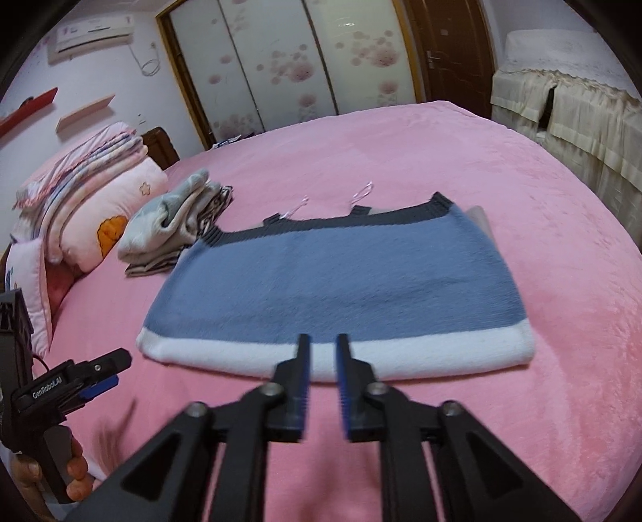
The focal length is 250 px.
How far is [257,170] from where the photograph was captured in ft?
2.34

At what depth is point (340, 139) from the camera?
73.1cm

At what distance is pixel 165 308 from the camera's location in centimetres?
29.2

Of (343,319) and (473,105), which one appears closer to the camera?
(343,319)

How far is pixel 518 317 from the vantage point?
0.536 ft

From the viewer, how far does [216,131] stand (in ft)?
6.64

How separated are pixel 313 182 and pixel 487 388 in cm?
48.1

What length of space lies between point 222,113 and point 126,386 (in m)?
2.49

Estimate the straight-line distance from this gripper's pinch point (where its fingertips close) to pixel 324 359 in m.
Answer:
0.07

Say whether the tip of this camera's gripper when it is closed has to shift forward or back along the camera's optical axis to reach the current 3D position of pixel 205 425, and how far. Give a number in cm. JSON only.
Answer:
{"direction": "back", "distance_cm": 7.0}

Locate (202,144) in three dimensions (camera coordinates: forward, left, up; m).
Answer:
(2.047, 1.230, 1.355)

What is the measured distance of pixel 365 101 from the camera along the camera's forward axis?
166.1 cm

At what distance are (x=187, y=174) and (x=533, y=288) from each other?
1.53 m

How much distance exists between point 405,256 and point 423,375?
0.12 metres

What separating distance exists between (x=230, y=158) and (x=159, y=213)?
88.2 centimetres

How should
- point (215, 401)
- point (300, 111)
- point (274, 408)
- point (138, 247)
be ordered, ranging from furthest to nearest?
point (300, 111) → point (138, 247) → point (215, 401) → point (274, 408)

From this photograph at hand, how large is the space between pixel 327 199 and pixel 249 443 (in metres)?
0.42

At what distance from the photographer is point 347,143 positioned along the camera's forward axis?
0.68 metres

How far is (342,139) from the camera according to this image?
2.417ft

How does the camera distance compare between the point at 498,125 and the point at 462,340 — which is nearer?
the point at 462,340

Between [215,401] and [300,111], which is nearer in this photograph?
[215,401]

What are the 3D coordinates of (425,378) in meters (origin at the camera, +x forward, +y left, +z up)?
(0.173, -0.083, -0.082)

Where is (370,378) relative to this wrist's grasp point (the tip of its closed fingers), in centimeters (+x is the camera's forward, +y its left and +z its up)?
(-4.4, -1.7, -0.1)

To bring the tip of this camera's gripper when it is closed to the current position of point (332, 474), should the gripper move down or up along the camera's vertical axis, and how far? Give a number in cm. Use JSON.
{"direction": "down", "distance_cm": 10.7}

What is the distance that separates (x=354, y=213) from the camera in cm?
36.0

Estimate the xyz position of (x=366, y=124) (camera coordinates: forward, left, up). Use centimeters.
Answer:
(85.1, -18.2, 61.9)

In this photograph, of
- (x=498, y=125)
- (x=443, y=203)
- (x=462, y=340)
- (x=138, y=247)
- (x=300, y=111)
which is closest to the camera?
(x=462, y=340)
